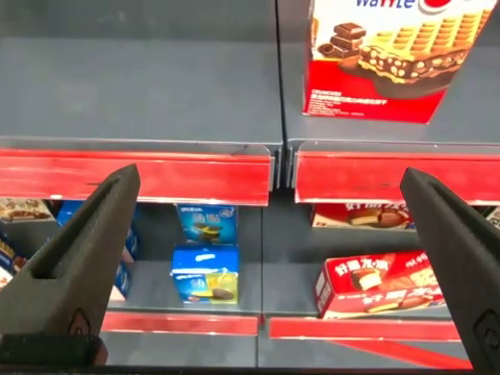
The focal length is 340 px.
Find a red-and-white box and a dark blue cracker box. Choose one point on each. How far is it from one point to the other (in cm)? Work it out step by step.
Red-and-white box: pixel (390, 47), depth ≈ 21.2 cm
Dark blue cracker box: pixel (204, 266), depth ≈ 48.7 cm
Gap across the image ≈ 25.2 cm
Depth gap = 48.7 - 21.2 = 27.5 cm
Straight-line distance = √(gap across the image² + depth gap²) = √(25.2² + 27.5²) = 37.3 cm
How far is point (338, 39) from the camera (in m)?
0.211
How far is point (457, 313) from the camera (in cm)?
9.2
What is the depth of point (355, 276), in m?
0.496
